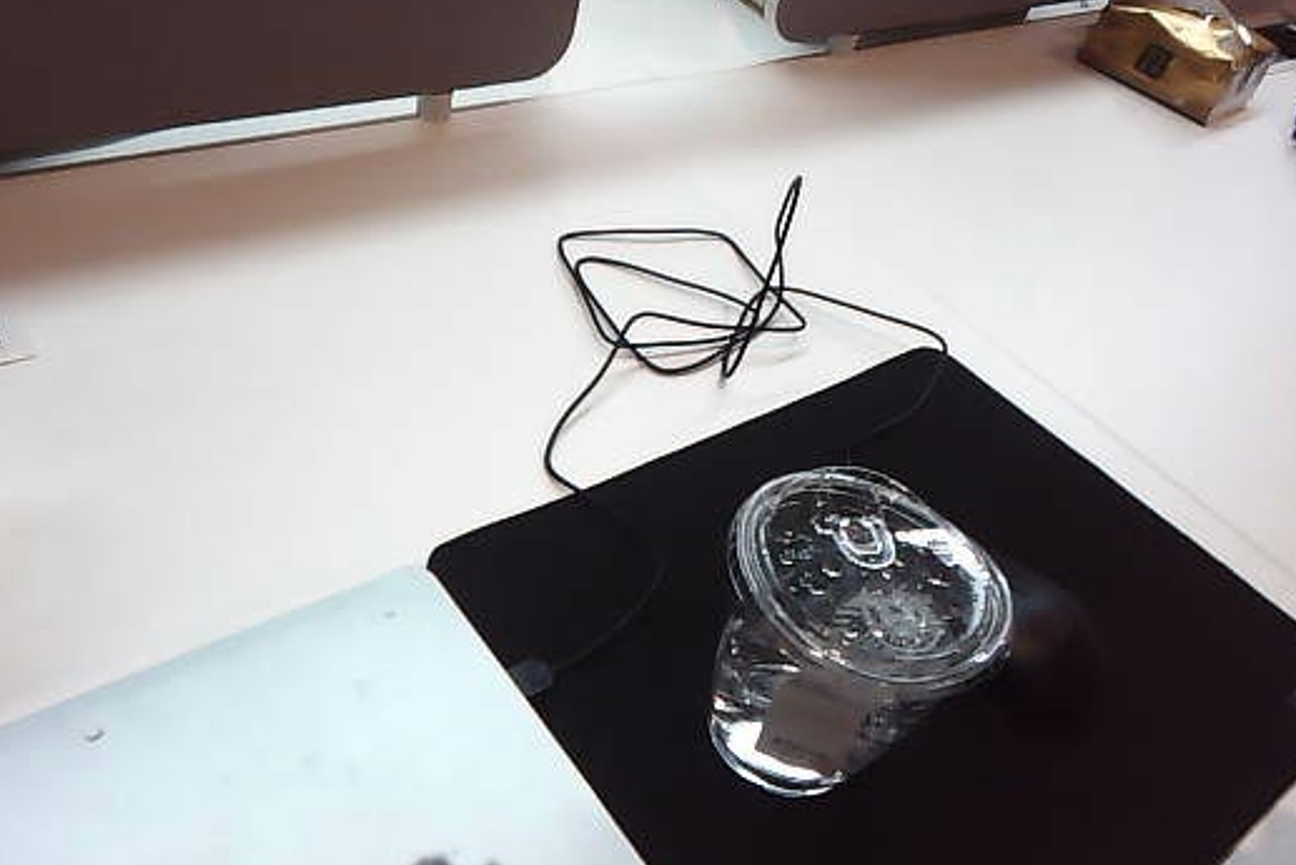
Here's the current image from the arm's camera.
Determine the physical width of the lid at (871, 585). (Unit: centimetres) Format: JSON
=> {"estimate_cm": 9.4}
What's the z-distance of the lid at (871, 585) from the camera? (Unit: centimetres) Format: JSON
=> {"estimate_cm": 38.5}
